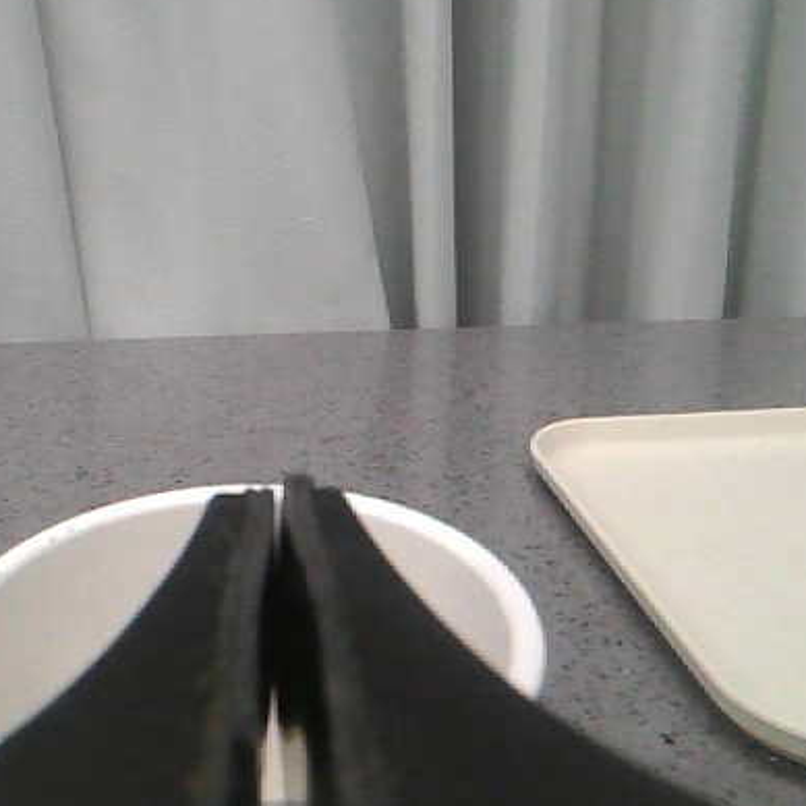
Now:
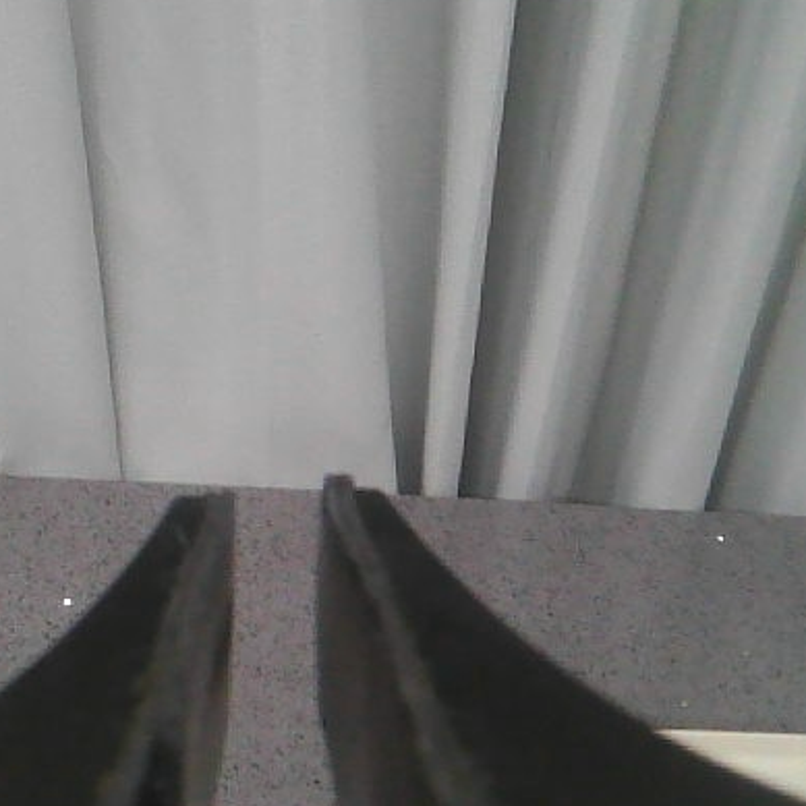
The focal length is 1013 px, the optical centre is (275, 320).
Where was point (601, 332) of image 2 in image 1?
[584, 141]
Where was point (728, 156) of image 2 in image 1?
out of view
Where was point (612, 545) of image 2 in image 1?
[630, 345]
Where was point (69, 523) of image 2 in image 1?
[33, 368]
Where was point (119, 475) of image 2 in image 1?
[87, 335]
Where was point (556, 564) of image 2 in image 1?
[572, 358]
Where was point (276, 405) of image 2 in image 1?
[251, 236]
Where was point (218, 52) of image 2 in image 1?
out of view
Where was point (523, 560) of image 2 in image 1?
[536, 359]
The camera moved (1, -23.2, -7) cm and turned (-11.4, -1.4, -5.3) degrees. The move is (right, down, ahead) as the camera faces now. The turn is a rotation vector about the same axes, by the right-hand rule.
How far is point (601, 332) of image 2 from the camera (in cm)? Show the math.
Match in image 1: (584, 141)
Lens distortion: small
Corrected for the turn = (584, 141) rotated by (11.4, 1.4, 5.3) degrees = (655, -46)
Parallax in y = -46 − 332 = -378 px
Pixels from centre = -46 − 320 = -366 px
Depth = (focal length × move down − pixels from centre × move ahead) / parallax = (1013 × (-23.2) − (-366) × (-7)) / (-378) = (-23501.6 − 2562) / (-378) = -26063.6 / (-378) = 69.0 cm
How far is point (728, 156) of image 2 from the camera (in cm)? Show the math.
Match in image 1: out of view, so can't triangulate
Depth ≈ 61.1 cm
